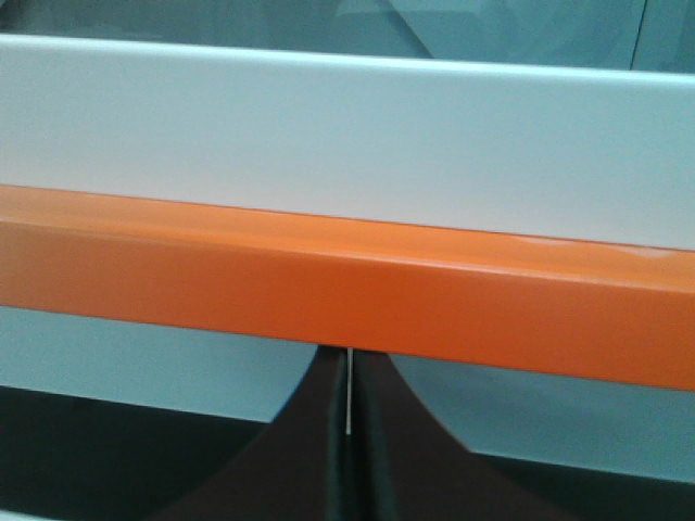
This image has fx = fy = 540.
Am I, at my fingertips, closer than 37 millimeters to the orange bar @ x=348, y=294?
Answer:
Yep.
